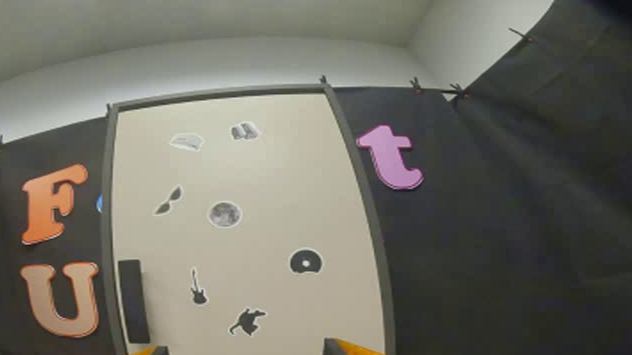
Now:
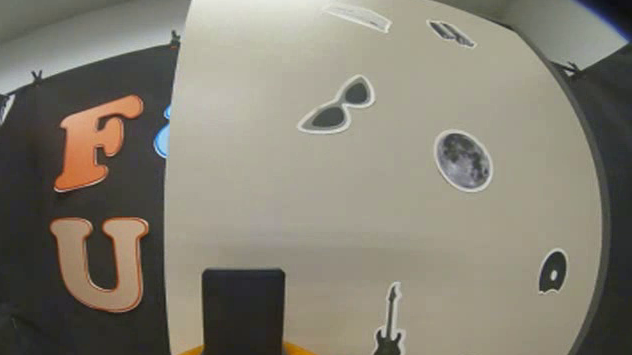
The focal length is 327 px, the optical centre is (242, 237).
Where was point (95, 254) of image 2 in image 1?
[58, 292]
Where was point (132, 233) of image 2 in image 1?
[85, 274]
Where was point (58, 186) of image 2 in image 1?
[25, 239]
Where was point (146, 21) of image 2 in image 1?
[82, 91]
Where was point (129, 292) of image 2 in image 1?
[87, 320]
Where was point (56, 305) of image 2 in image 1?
[28, 336]
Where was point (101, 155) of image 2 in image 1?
[57, 214]
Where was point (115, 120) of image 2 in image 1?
[66, 185]
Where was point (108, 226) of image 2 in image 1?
[67, 269]
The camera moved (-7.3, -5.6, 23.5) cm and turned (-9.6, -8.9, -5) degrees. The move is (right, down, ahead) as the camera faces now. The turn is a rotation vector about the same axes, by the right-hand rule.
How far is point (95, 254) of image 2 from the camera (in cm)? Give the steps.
Same point in image 1: (58, 292)
Lens distortion: too large to triangulate
Depth ≈ 77.2 cm
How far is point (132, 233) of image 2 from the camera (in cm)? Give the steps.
Same point in image 1: (85, 274)
Lens distortion: too large to triangulate
Depth ≈ 74.8 cm
